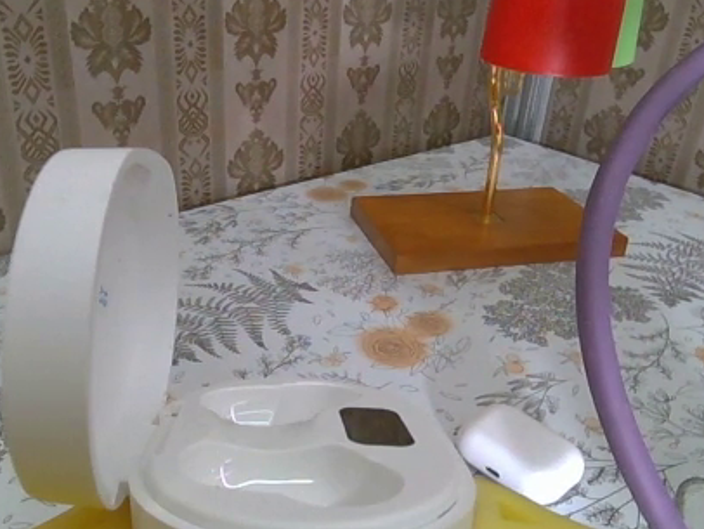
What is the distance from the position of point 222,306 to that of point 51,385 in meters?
0.425

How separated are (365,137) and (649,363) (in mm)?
420

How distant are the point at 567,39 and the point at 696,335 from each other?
0.231 m

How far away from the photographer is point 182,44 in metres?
0.576

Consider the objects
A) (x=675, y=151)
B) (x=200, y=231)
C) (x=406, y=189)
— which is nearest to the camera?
(x=200, y=231)

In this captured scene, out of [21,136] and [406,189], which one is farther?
[406,189]

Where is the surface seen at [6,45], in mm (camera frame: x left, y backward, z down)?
(255, -478, -161)

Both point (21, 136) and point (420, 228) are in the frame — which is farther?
point (420, 228)

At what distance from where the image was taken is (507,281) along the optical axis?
1.783 ft

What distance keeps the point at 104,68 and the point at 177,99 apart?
73mm

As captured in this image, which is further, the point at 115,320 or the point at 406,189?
the point at 406,189

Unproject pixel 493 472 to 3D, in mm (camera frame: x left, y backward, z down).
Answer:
(-70, -339, 103)

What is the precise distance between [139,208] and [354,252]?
485mm

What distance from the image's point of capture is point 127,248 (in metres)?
0.087

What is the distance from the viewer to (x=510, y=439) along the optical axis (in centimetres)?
34.6

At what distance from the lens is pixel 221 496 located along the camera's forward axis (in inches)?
2.56

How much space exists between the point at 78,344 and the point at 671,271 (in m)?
0.600

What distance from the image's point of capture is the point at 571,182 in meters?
0.763

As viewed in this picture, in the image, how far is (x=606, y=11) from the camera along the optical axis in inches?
16.14

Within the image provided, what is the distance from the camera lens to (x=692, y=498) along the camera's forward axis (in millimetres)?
221

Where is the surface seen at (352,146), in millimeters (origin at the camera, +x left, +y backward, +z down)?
(0, -765, -132)

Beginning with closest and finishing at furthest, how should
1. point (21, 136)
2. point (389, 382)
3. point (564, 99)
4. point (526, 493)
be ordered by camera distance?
1. point (526, 493)
2. point (389, 382)
3. point (21, 136)
4. point (564, 99)

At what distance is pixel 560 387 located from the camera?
1.396ft
